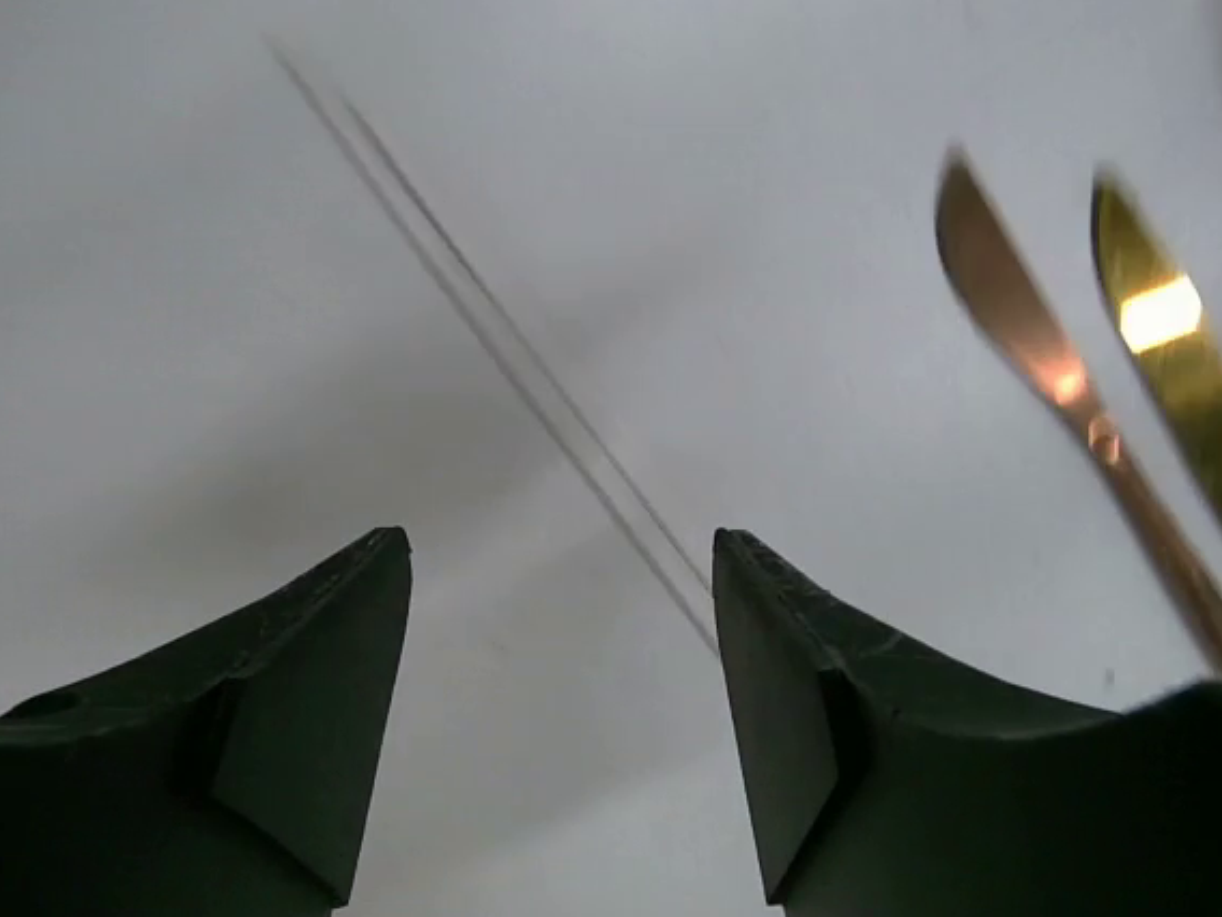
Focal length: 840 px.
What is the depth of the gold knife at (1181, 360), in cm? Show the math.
Real span ≈ 1.8 cm
Edges: (1142, 378), (1217, 344)
Apparent span = √((1217 − 1142)² + (378 − 344)²) = 82 px
Distance from the camera = focal length × real span ÷ apparent span = 840 × 1.8 ÷ 82 = 18.4 cm
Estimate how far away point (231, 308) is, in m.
0.182
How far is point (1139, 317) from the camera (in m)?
0.188
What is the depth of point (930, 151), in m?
0.175
